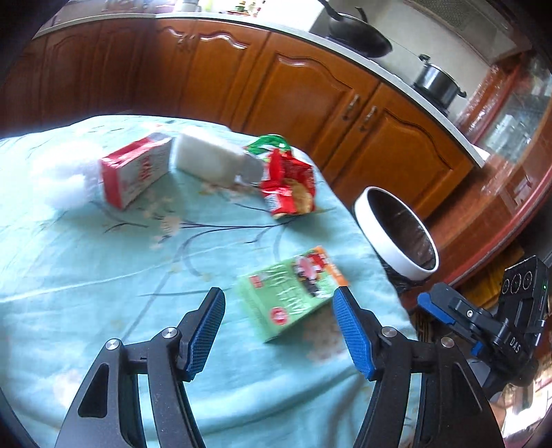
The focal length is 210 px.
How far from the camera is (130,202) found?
175 millimetres

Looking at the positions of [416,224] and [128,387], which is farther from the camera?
[416,224]

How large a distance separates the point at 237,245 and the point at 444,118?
716mm

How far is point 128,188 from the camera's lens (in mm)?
164

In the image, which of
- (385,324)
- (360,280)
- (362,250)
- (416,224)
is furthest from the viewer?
(416,224)

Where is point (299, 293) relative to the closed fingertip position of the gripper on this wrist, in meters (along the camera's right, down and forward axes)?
(0.016, 0.006, 0.024)

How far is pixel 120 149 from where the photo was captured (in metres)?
0.153

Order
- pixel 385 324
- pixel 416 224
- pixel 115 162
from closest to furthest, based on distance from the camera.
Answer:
pixel 115 162, pixel 385 324, pixel 416 224

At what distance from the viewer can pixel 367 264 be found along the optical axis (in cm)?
25.5

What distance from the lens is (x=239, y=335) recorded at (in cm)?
14.6

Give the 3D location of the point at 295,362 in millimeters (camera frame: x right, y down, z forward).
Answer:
(14, 95, 147)

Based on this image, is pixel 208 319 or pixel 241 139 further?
pixel 241 139

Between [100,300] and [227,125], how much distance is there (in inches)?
34.60

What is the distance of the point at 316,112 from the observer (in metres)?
0.654

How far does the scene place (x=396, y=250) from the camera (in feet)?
0.902

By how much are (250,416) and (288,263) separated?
4.67 inches

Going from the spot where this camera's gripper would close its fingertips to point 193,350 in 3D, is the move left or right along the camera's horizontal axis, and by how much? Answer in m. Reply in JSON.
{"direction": "left", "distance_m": 0.031}

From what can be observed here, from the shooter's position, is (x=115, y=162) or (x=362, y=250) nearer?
(x=115, y=162)

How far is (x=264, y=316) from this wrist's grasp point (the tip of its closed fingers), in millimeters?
19

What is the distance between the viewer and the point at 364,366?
67 millimetres

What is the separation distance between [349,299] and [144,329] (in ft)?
0.429

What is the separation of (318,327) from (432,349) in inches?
4.72

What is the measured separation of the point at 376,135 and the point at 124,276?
757 millimetres

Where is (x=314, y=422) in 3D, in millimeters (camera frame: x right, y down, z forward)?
(27, 134, 113)

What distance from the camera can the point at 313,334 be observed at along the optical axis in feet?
0.555

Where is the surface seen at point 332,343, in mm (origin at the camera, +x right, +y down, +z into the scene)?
(47, 91, 169)

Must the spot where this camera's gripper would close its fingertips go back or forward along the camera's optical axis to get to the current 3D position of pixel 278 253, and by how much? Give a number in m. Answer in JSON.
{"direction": "forward", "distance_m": 0.082}
